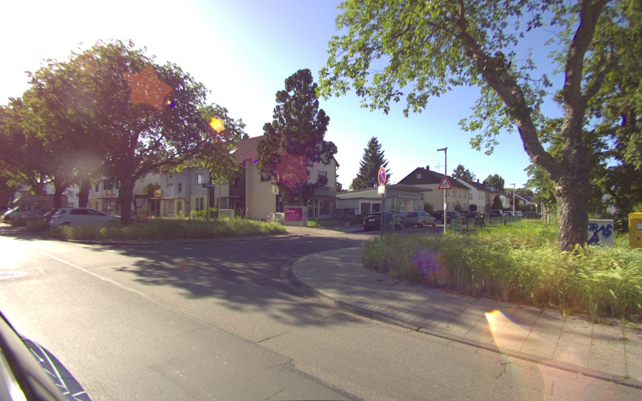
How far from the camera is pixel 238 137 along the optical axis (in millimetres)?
23553

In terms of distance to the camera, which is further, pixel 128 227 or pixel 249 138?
pixel 249 138

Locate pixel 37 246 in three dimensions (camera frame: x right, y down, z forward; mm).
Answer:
(-11763, 1926, 14090)

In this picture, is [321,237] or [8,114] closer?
[321,237]

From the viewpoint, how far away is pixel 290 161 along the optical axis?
86.5 feet

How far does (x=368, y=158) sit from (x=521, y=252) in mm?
53580

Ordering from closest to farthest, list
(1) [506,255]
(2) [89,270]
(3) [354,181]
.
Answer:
(1) [506,255]
(2) [89,270]
(3) [354,181]

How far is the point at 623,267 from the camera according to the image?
191 inches

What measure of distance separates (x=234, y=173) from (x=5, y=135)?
19322mm

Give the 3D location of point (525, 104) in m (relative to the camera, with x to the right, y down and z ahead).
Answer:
(3.70, -1.63, 5.89)

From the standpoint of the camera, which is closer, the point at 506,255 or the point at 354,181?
the point at 506,255

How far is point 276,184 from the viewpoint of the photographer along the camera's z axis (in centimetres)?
2898

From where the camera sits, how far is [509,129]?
1001cm

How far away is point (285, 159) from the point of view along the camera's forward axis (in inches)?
1064

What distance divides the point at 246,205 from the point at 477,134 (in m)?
28.3

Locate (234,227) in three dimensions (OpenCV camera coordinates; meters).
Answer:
(-4.41, 1.51, 18.15)

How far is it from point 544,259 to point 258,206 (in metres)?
30.3

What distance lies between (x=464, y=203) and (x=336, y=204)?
43.8m

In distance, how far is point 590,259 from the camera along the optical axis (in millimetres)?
5145

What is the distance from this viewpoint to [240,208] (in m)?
35.5

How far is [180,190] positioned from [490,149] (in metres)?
42.1

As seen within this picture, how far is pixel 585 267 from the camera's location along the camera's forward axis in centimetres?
498

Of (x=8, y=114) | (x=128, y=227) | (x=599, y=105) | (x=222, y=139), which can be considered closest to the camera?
(x=599, y=105)
